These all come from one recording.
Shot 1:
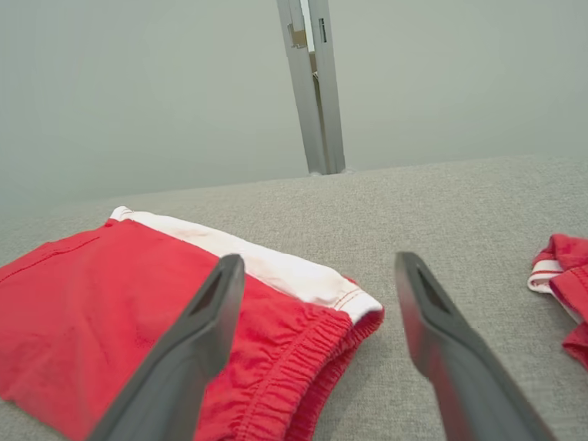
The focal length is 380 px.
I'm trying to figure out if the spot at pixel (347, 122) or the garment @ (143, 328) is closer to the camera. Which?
the garment @ (143, 328)
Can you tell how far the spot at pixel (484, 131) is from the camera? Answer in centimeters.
65.3 centimetres
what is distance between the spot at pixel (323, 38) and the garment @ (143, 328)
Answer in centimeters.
56.4 centimetres
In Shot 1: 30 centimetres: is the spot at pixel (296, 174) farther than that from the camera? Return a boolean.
true
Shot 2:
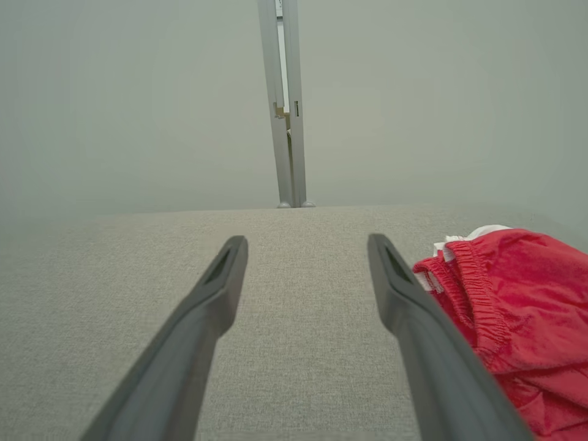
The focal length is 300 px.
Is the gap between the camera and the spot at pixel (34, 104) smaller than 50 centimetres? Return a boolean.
false
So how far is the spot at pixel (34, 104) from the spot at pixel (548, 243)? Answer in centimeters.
105.7 centimetres
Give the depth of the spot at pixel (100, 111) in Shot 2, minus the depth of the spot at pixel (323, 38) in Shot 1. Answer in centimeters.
12.4 centimetres
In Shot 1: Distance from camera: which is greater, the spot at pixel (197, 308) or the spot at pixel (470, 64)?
the spot at pixel (470, 64)
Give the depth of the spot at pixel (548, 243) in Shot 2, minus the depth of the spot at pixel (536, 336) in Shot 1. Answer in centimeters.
5.4 centimetres
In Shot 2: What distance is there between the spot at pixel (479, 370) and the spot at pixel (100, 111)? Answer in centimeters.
91.6 centimetres
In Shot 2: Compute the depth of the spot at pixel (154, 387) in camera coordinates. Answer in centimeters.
5.7 centimetres
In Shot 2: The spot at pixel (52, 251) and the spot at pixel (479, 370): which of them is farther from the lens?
the spot at pixel (52, 251)
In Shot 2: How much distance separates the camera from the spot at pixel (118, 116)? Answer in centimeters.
75.2 centimetres
